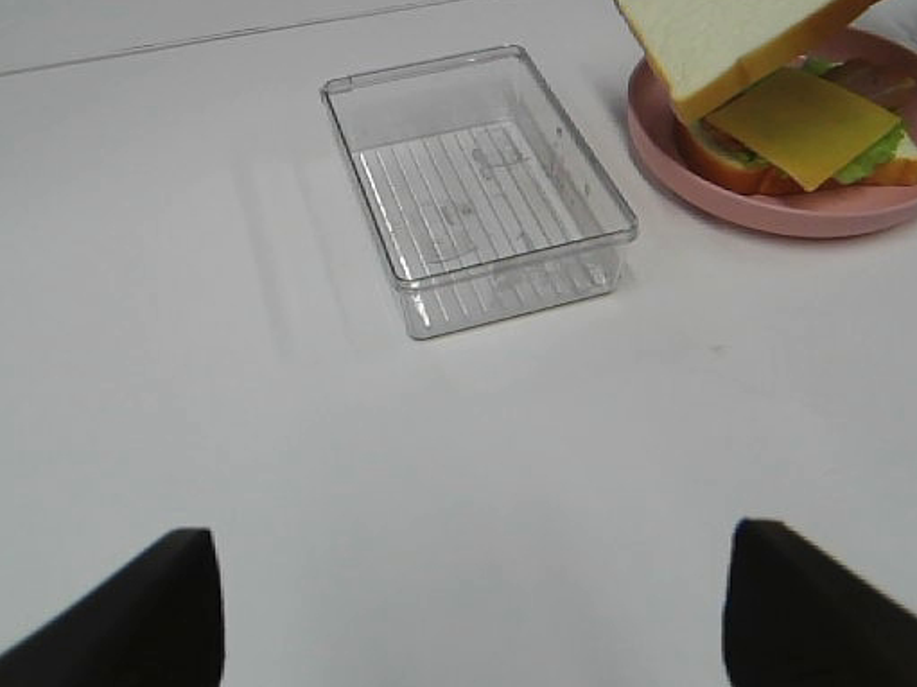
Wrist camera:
To be level with the plate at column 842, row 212, the gripper must still advance 38.9 centimeters.
The left/right gap between the gripper fingers and the plate measures 21.3 centimeters to the right.
